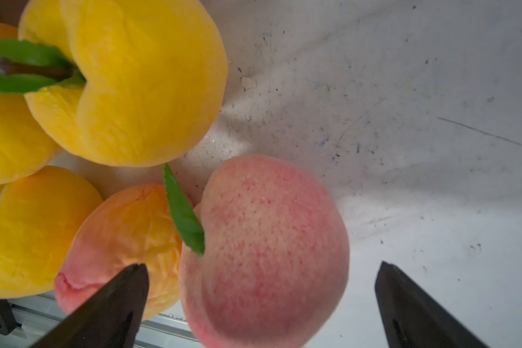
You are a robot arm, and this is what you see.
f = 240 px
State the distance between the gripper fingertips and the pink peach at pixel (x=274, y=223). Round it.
1 in
